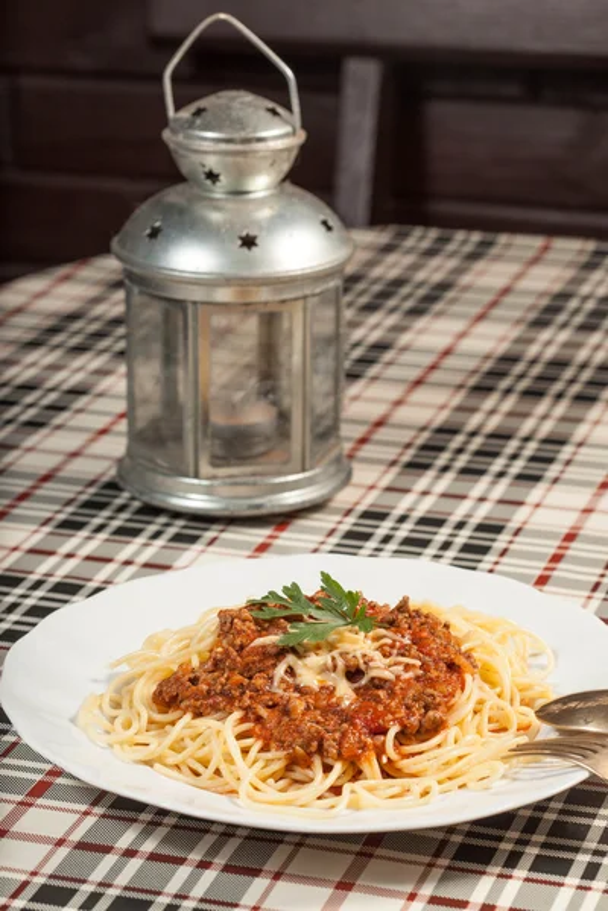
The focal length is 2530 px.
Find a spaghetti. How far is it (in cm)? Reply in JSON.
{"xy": [329, 705], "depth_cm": 97.8}
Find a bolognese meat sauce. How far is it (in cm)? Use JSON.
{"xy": [321, 702], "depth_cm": 97.8}
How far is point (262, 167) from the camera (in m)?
1.200
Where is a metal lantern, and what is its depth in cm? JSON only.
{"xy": [236, 315], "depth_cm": 121.0}
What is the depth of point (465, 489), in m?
1.302
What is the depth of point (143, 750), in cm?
97.3
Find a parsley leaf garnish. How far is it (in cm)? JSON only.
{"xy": [313, 612], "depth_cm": 100.4}
